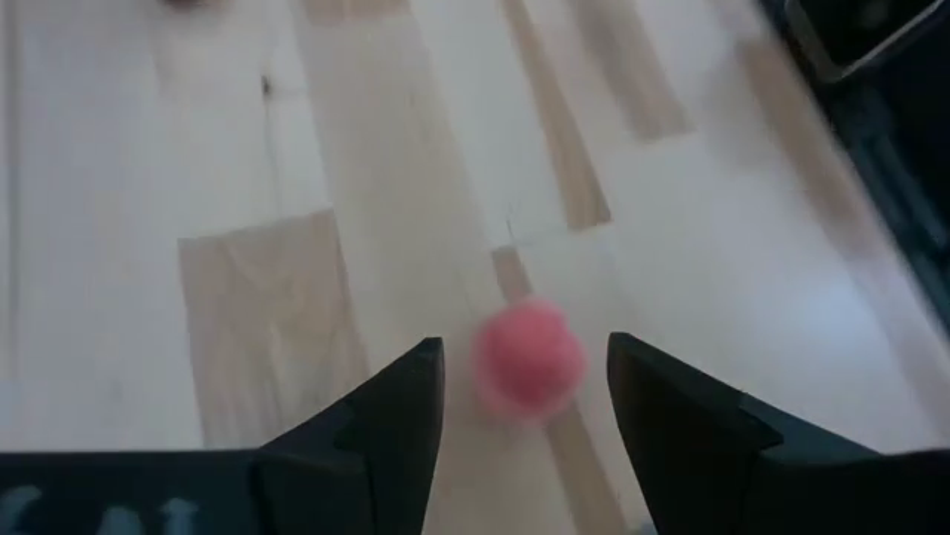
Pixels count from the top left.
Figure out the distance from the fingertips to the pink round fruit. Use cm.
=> 2.1 centimetres.
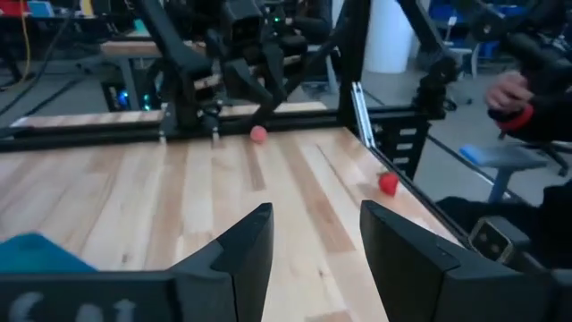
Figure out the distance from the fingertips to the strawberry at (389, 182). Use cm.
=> 40.6 centimetres.
